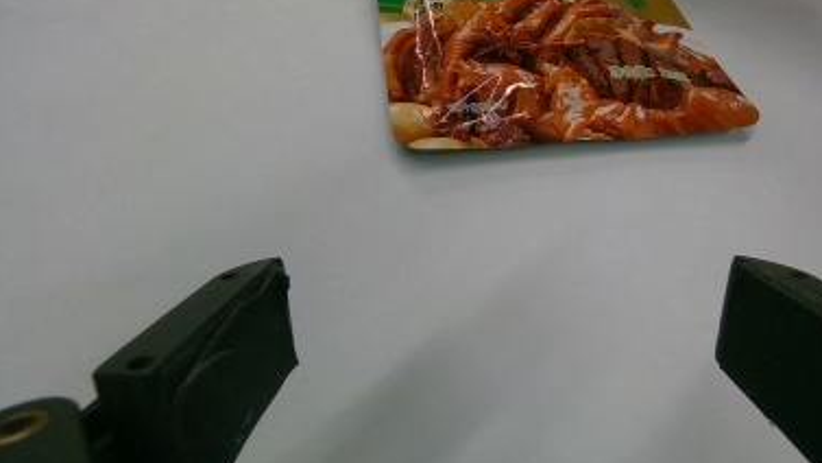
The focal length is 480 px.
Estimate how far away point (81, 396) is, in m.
0.138
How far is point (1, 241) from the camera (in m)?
0.160
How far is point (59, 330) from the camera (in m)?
0.147
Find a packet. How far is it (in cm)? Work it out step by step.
Location: (548, 64)
Opposite edges: (384, 67), (720, 67)
Size in pixels = 720 - 384 = 336 px
Real size ≈ 16.3 cm
Distance = focal length * real size / size in pixels = 480 * 16.3 / 336 = 23.3 cm
